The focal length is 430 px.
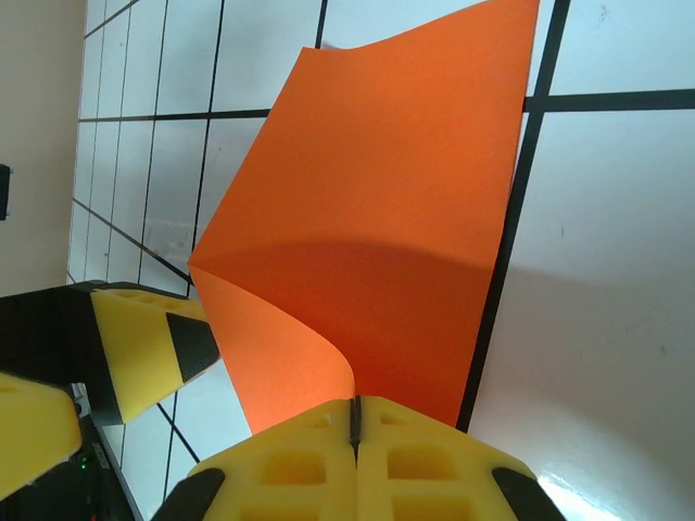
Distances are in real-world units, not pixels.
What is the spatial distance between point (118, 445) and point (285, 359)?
346 mm

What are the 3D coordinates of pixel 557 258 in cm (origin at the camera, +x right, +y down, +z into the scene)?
(5.1, -0.2, 10.3)

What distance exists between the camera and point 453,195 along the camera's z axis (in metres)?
0.12

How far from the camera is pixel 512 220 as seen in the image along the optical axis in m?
0.11

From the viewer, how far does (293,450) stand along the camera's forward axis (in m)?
0.07

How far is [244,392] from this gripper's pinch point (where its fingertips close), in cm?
4.9

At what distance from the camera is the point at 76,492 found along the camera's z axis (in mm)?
378

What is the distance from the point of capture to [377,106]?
0.474ft

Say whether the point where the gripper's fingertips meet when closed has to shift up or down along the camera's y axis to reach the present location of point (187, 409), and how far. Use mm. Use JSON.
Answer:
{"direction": "down", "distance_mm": 56}

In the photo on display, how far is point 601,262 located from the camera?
0.10 m

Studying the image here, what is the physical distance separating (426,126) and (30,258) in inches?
24.78

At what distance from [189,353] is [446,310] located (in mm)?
104

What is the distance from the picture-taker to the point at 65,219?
58.0 centimetres

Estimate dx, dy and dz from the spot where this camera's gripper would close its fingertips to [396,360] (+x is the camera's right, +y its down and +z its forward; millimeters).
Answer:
(12, -6, 33)

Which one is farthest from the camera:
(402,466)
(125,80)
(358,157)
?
(125,80)

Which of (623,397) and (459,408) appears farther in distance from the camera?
(459,408)

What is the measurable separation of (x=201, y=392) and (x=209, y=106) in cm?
16.8

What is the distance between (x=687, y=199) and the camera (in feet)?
0.28

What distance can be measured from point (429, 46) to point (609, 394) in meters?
0.11

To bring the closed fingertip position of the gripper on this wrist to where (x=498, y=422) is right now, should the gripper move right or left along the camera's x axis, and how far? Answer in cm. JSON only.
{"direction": "right", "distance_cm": 3.8}

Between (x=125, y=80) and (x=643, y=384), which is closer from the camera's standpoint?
(x=643, y=384)

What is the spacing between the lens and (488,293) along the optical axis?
11.6 cm

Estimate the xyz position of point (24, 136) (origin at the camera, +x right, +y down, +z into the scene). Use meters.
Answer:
(-0.409, -0.164, 0.539)

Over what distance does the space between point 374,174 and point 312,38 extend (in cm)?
7.8

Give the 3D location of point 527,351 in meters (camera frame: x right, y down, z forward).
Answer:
(0.046, 0.022, 0.108)

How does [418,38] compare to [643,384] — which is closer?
[643,384]

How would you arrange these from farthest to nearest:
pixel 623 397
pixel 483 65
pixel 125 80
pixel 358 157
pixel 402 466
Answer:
pixel 125 80 → pixel 358 157 → pixel 483 65 → pixel 623 397 → pixel 402 466
